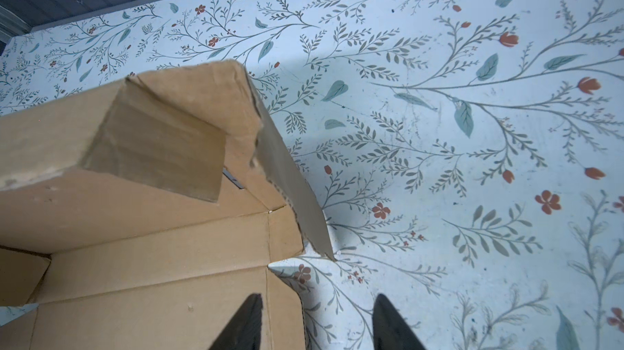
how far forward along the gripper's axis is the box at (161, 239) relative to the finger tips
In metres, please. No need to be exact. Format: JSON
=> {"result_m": 0.14}
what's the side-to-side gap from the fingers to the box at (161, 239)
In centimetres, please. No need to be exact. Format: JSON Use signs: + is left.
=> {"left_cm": 17}
